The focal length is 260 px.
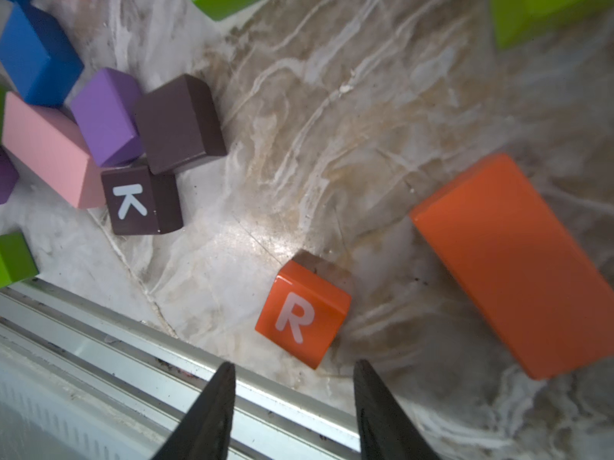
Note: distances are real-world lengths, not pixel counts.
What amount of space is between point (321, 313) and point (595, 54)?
107 millimetres

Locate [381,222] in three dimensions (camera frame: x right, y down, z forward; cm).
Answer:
(2.8, -0.3, 10.0)

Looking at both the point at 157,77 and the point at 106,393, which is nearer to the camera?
the point at 157,77

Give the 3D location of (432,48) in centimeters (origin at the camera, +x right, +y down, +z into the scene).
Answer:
(4.0, -5.4, 8.4)

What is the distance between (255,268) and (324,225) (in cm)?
3.9

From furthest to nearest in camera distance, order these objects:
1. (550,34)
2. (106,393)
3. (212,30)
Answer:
(106,393) → (212,30) → (550,34)

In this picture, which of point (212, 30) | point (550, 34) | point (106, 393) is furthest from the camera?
point (106, 393)

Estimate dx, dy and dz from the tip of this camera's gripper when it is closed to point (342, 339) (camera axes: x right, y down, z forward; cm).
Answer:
(1.9, -0.5, 1.9)

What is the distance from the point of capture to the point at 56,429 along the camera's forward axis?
0.200 m

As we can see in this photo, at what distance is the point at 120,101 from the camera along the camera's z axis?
10.4 cm

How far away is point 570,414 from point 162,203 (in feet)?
0.571

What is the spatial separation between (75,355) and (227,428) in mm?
179

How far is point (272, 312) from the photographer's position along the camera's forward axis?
0.104 meters

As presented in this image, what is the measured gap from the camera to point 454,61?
0.274 ft

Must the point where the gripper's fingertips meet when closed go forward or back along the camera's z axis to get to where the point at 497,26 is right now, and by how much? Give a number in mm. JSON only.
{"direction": "back", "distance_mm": 19}

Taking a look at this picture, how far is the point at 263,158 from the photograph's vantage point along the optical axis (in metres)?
0.107

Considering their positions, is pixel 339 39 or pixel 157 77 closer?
pixel 339 39

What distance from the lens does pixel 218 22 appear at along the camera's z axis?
101 millimetres

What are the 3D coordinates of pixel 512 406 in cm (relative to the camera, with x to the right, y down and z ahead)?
(7.7, 6.2, 10.1)

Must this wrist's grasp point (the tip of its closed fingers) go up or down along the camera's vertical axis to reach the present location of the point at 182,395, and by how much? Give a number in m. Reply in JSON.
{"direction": "down", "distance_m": 0.043}

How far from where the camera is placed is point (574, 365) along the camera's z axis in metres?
0.078

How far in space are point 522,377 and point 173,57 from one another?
182 mm

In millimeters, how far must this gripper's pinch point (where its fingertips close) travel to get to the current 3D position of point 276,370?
39

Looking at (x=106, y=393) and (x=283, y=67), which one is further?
(x=106, y=393)

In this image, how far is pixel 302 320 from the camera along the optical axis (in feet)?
0.331

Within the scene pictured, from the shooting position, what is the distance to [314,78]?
96mm

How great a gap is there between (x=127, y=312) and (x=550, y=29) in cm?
21.5
